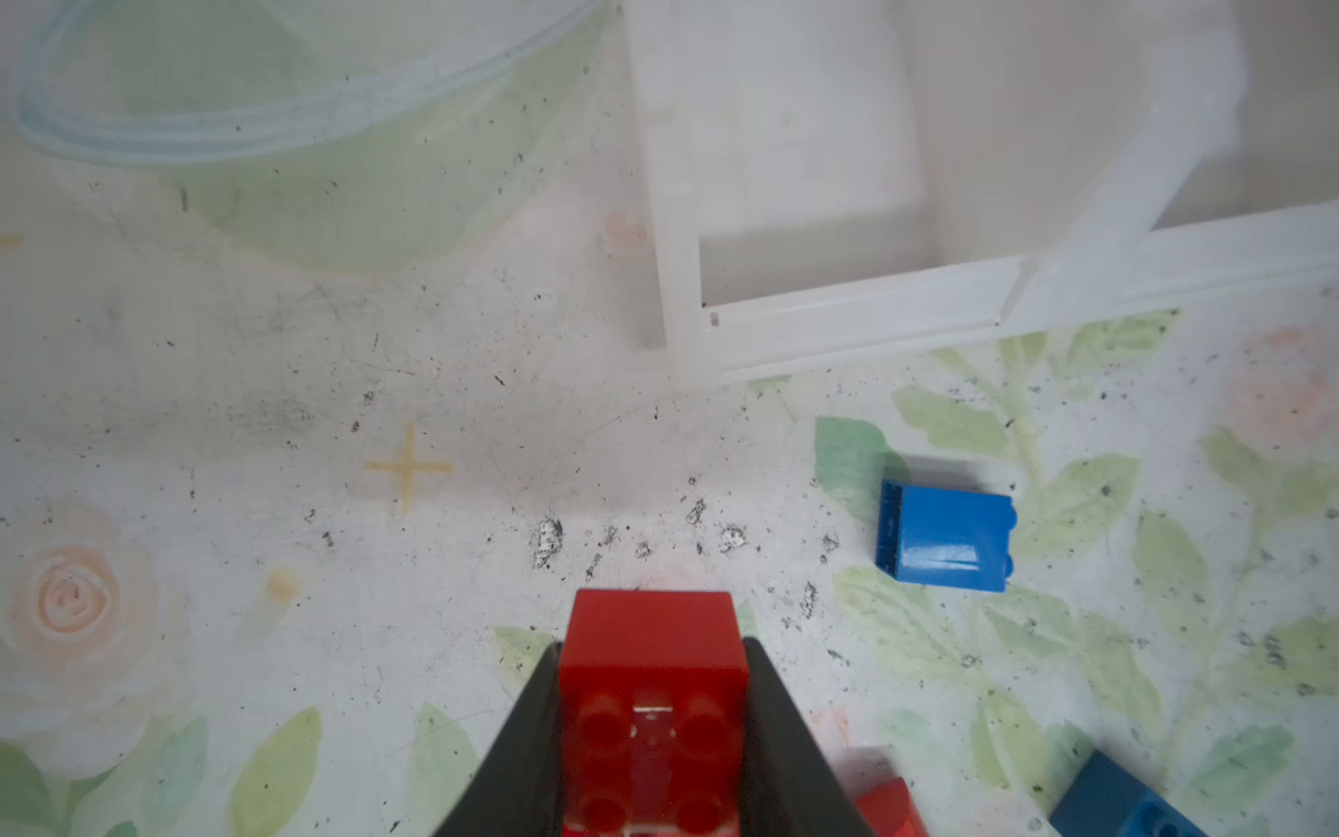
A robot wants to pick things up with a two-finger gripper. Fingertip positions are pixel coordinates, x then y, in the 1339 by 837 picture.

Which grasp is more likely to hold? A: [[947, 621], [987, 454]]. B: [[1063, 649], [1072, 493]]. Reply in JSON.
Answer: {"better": "A", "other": "misses"}

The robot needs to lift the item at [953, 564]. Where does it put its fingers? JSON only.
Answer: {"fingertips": [[935, 609], [943, 454]]}

